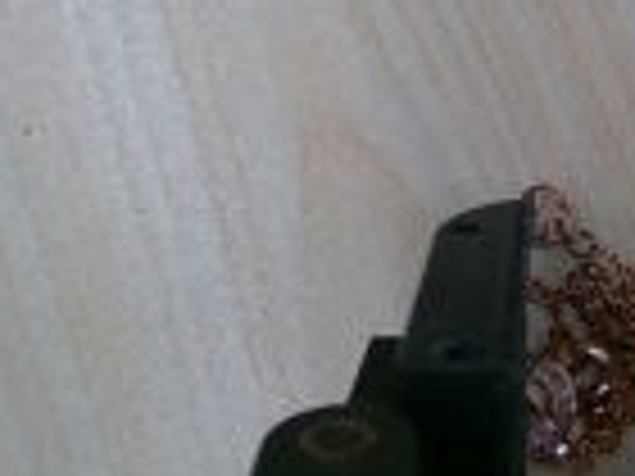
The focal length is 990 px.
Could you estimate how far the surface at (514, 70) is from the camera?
About 4.4 in.
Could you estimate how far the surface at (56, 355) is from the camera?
About 4.9 in.
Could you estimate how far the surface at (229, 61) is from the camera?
About 4.7 in.
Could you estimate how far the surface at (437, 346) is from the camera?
About 2.8 in.
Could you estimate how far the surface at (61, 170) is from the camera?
About 4.9 in.
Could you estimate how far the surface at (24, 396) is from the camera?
About 5.0 in.
